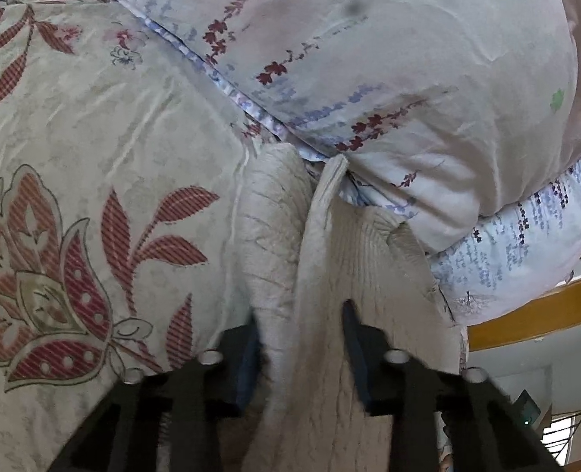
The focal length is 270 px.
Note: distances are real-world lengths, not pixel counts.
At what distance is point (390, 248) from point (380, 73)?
169mm

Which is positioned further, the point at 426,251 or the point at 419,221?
the point at 426,251

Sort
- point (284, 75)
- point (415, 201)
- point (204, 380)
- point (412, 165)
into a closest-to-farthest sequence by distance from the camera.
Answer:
point (204, 380) → point (284, 75) → point (412, 165) → point (415, 201)

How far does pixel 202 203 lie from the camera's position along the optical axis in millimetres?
125

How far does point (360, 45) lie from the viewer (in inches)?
3.97

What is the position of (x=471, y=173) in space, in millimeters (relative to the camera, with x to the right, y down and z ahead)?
(143, -52, 171)

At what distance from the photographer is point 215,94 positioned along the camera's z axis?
0.482 feet

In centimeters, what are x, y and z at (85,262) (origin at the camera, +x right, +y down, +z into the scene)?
(-7.6, 0.9, 7.6)

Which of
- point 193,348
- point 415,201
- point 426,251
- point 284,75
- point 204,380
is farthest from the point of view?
point 426,251

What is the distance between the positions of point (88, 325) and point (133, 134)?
0.277 feet

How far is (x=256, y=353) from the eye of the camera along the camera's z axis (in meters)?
0.088

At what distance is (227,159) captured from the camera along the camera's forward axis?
14.4 centimetres

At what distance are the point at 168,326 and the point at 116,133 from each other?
0.088 meters

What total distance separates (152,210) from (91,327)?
0.181 ft

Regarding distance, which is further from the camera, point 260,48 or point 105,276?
point 260,48

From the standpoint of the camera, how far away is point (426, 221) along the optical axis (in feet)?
0.717

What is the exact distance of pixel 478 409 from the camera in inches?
1.85

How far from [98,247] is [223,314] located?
2.48 inches

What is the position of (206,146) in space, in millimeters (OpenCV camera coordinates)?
(-46, -49, 135)

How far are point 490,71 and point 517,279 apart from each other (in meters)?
0.422

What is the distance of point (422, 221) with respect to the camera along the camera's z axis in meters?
0.218

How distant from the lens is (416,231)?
0.228 meters

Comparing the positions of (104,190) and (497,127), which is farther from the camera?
(497,127)
